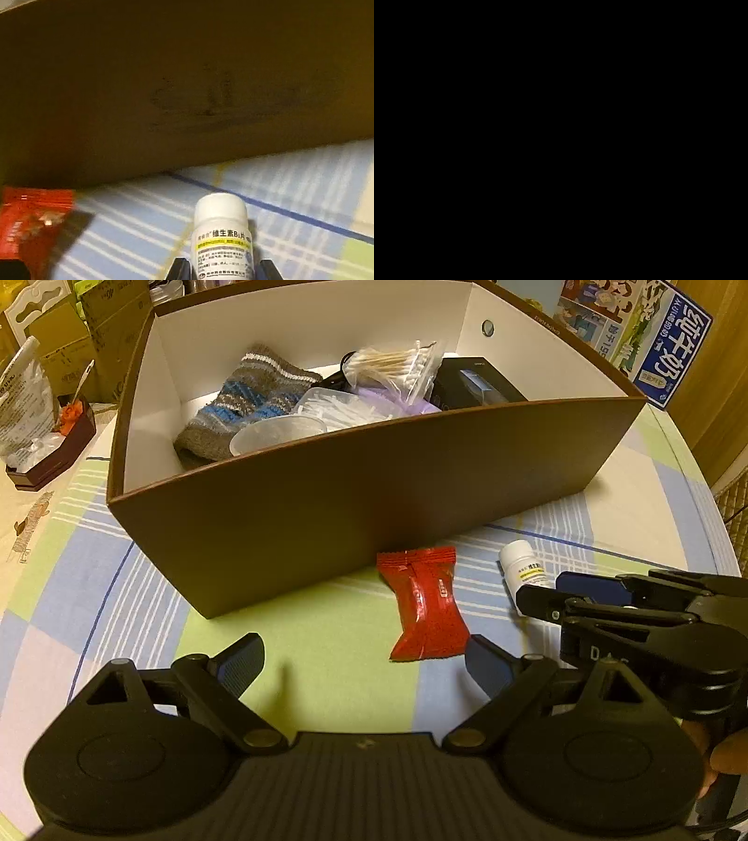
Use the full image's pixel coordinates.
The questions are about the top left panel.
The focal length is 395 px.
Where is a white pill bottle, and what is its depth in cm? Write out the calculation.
Location: (222, 253)
Edges: (190, 251), (254, 251)
Span in pixels = 254 - 190 = 64 px
Actual span ~ 2.3 cm
Distance from the camera = focal length * actual span / span in pixels = 395 * 2.3 / 64 = 14.2 cm
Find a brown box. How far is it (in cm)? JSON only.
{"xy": [118, 95], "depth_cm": 16.8}
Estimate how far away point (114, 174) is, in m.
0.214
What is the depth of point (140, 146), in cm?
19.7
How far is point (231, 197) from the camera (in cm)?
15.4
